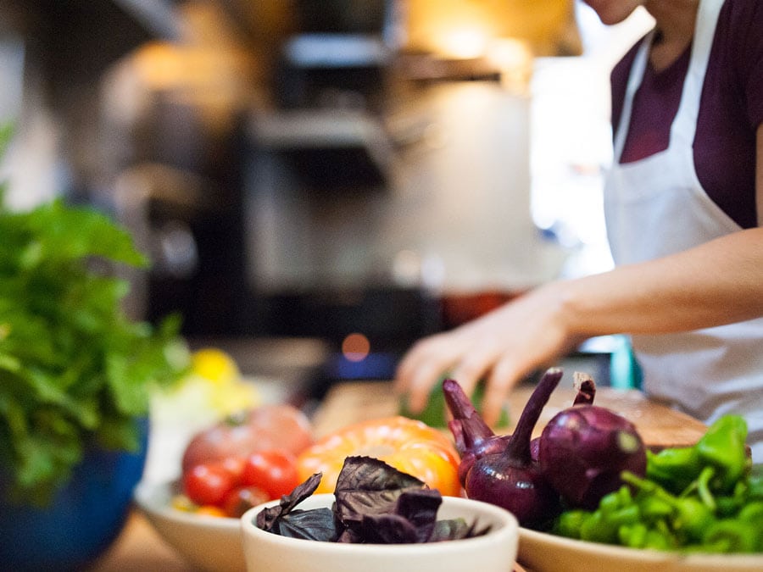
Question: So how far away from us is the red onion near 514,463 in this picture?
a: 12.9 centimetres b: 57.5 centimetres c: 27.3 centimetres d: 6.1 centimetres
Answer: b

